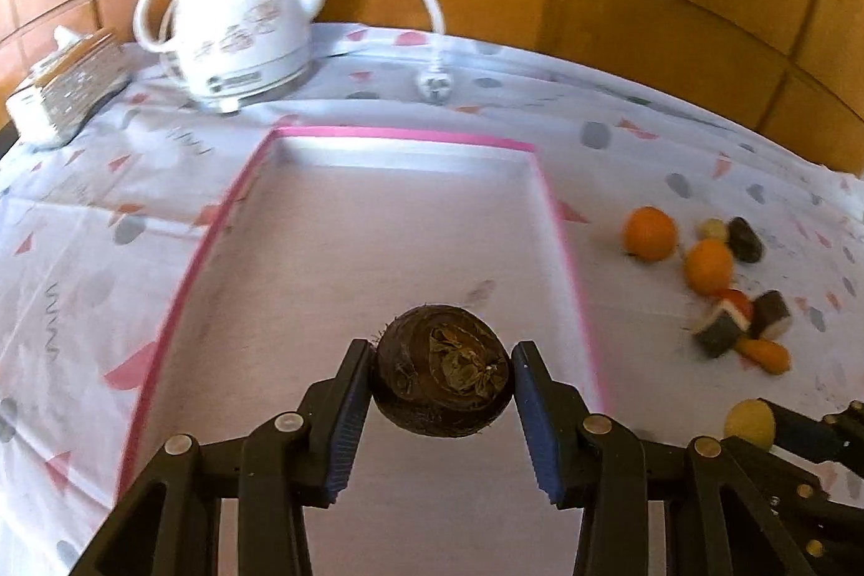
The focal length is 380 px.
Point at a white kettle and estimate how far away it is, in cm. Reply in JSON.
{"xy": [245, 9], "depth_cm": 26.0}
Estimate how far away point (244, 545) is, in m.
0.041
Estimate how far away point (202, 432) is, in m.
0.131
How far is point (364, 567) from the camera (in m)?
0.106
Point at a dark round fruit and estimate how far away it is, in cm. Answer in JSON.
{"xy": [442, 378], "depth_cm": 10.1}
